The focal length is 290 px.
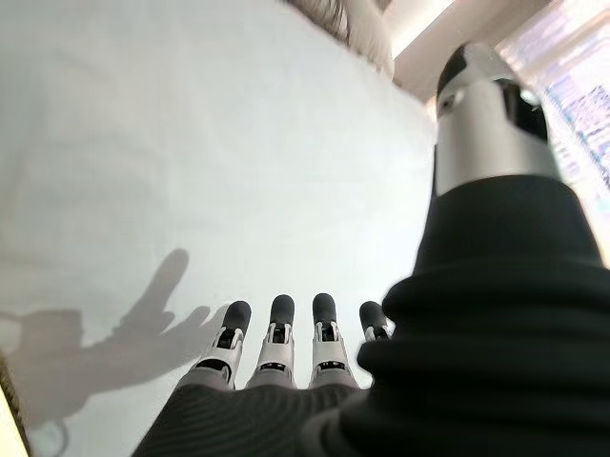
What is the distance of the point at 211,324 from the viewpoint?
284 millimetres

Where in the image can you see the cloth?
(113, 352)

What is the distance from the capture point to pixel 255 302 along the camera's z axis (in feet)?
0.93

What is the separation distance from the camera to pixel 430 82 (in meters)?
2.80

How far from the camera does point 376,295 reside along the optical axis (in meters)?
0.36
